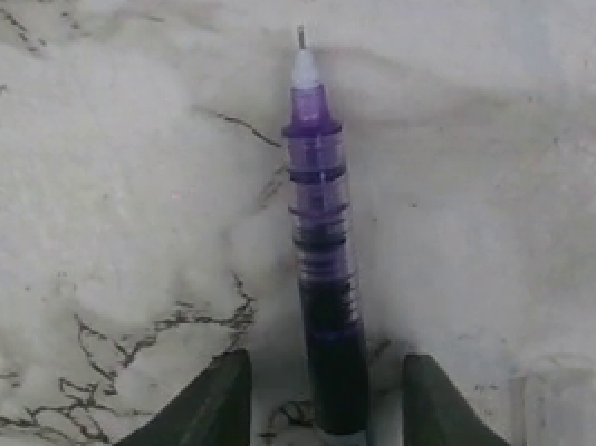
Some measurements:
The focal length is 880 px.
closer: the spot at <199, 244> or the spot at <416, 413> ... the spot at <416, 413>
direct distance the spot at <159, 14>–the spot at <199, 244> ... 1.4 in
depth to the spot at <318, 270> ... 5.4 in
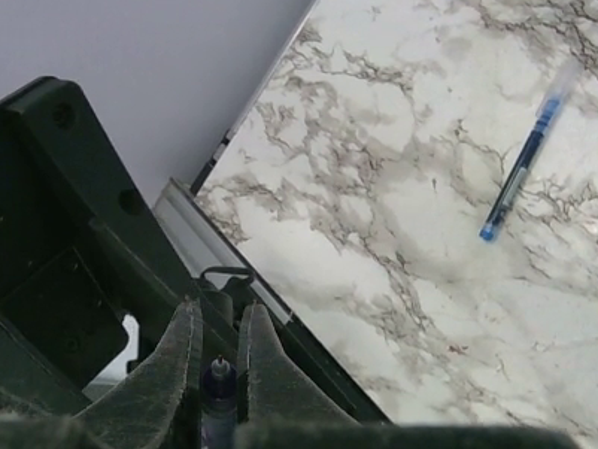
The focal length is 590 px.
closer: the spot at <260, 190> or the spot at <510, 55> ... the spot at <510, 55>
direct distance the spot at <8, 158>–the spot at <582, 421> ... 14.2 in
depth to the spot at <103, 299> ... 7.3 in
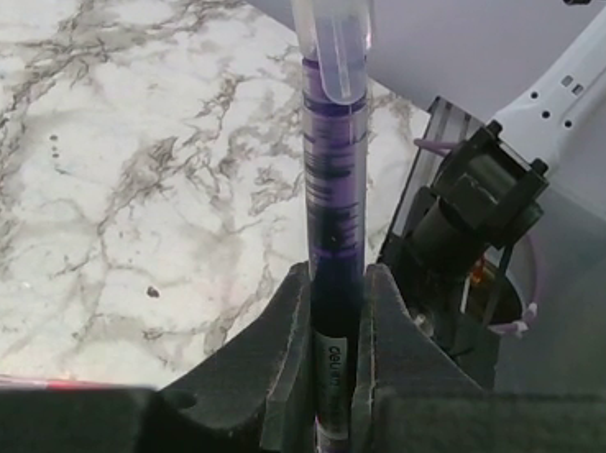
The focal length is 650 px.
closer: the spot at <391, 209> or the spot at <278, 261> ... the spot at <278, 261>
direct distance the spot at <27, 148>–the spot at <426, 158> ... 16.3 in
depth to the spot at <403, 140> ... 28.9 in
